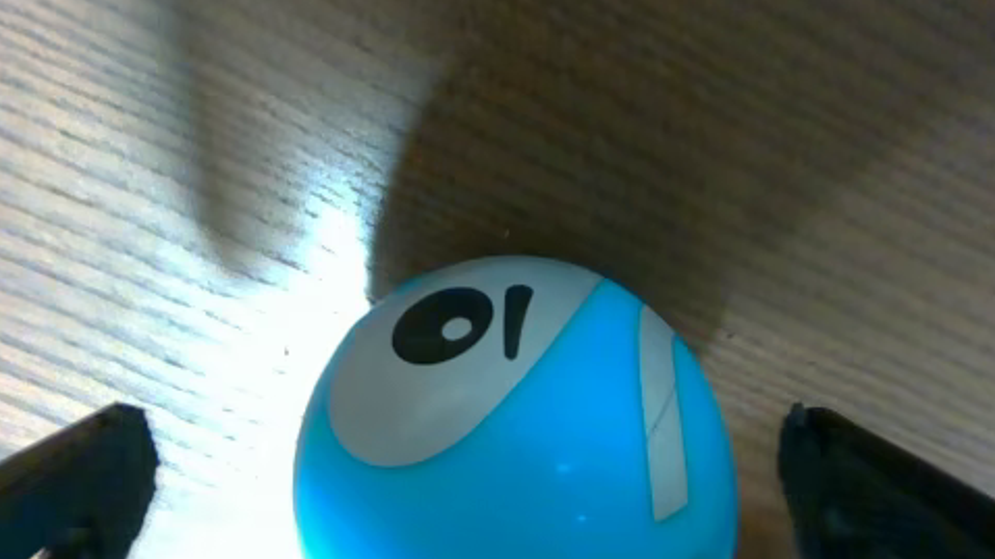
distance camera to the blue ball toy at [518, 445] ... 72 mm
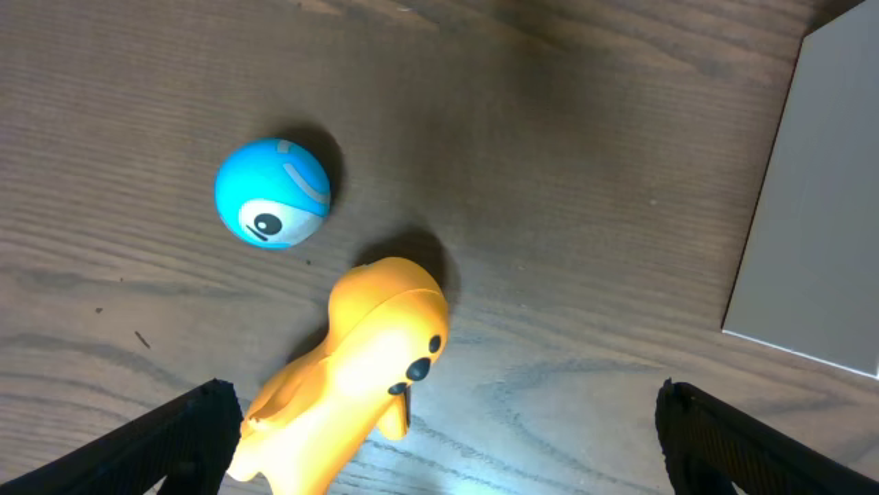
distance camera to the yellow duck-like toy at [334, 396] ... 209 mm
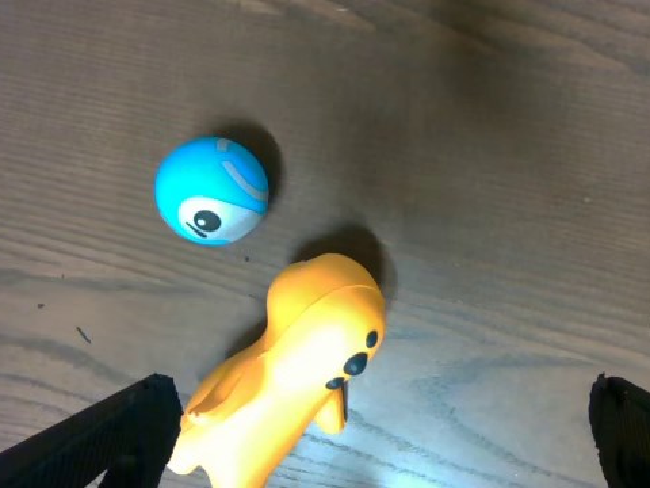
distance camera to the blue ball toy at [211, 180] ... 218 mm
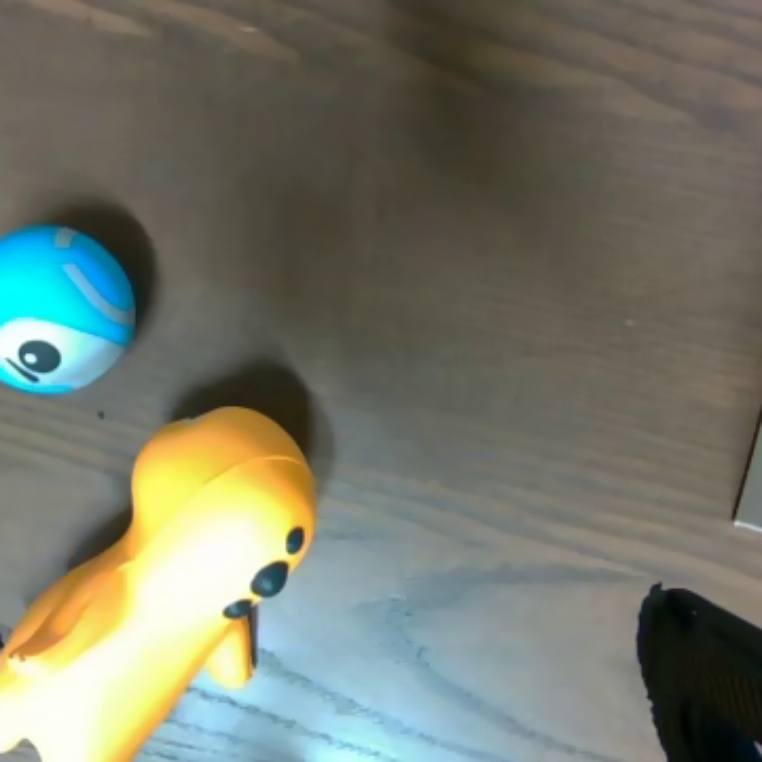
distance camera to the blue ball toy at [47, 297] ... 220 mm
